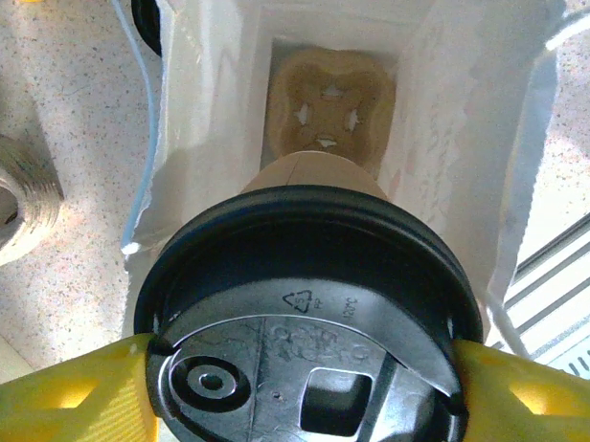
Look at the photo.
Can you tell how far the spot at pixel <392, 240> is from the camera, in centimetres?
Approximately 8.2 centimetres.

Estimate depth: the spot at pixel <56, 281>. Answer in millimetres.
Close to 393 millimetres.

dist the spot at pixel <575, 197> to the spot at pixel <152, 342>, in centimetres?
Roughly 41.8 centimetres in a straight line.

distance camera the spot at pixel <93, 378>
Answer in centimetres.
The spot at pixel <93, 378> sits about 7.1 centimetres away.

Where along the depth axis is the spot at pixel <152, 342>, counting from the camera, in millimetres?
Roughly 81 millimetres.

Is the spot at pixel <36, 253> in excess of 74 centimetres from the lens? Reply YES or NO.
NO

